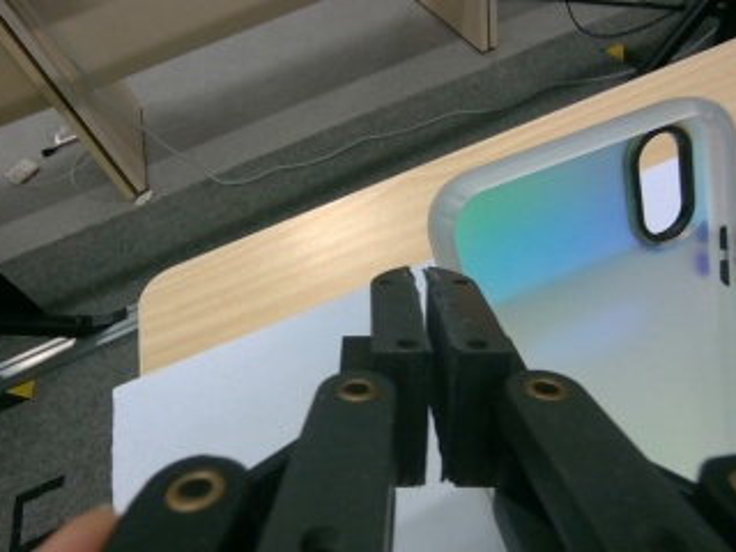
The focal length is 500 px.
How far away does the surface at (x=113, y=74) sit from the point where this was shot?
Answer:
132.1 cm
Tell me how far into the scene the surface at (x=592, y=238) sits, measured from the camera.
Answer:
12.3 cm
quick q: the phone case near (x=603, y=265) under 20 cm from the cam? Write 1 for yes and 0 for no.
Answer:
1
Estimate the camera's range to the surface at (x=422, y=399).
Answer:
7.8 cm
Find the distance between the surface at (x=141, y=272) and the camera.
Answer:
134.5 cm
